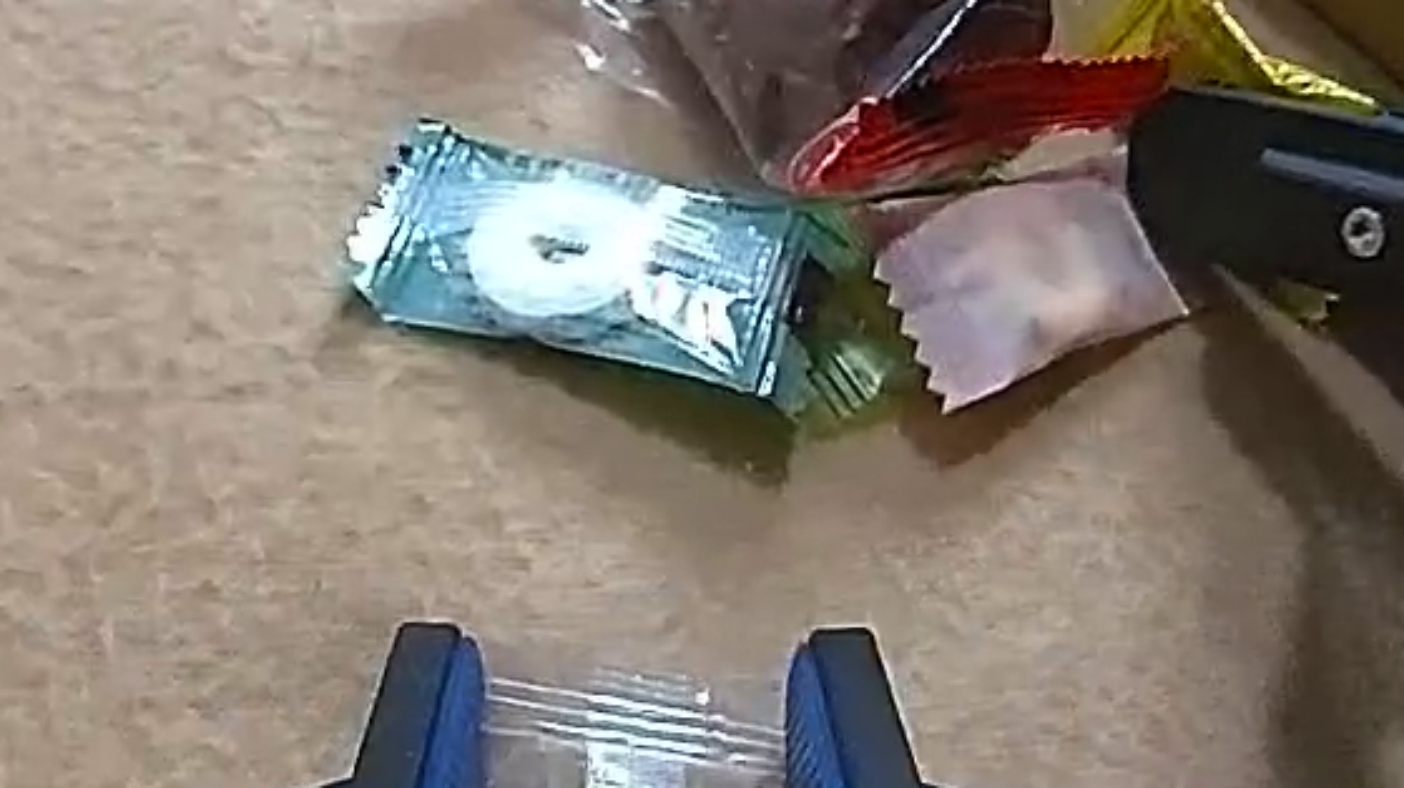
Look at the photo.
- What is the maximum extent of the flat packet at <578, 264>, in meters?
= 0.05
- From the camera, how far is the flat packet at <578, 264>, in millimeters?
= 148
